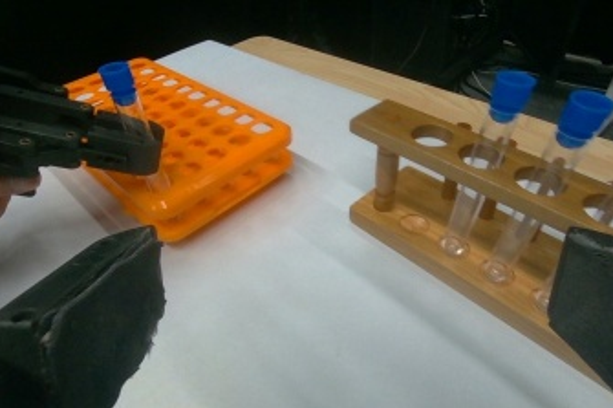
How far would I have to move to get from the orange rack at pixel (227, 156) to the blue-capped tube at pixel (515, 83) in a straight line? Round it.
Somewhere around 18 cm.

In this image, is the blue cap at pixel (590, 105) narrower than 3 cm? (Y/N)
Y

